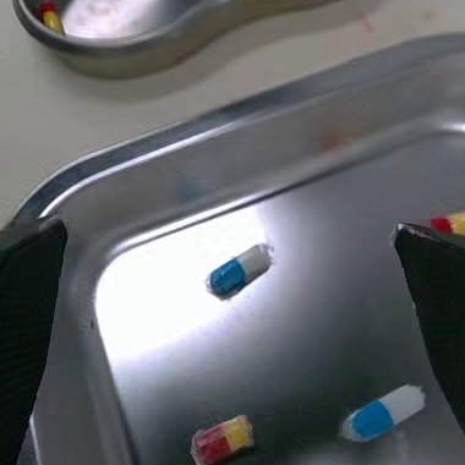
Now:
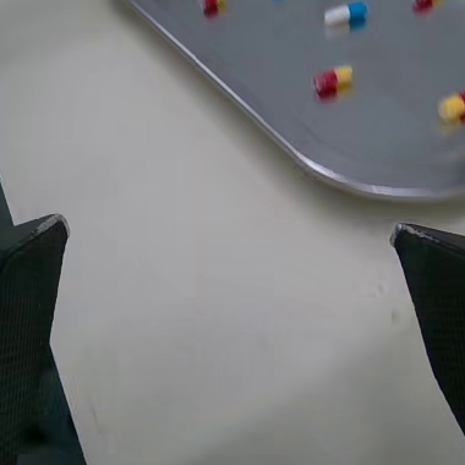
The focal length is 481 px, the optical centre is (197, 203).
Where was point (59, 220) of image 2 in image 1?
on the gripper
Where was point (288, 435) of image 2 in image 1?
out of view
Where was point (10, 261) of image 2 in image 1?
on the gripper
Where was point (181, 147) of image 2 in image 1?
out of view
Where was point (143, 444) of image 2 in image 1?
out of view
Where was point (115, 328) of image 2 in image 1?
out of view
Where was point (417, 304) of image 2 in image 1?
on the gripper
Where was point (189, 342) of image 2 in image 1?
out of view
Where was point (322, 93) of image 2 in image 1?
out of view
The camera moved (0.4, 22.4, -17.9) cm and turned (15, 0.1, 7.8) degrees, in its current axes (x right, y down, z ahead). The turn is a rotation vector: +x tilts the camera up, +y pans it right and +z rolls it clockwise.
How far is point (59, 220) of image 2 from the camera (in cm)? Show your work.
Same point in image 1: it moves with the camera, so can't triangulate
Estimated depth: about 10.1 cm
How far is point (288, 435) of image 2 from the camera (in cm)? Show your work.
Same point in image 1: out of view, so can't triangulate
Estimated depth: about 12.9 cm
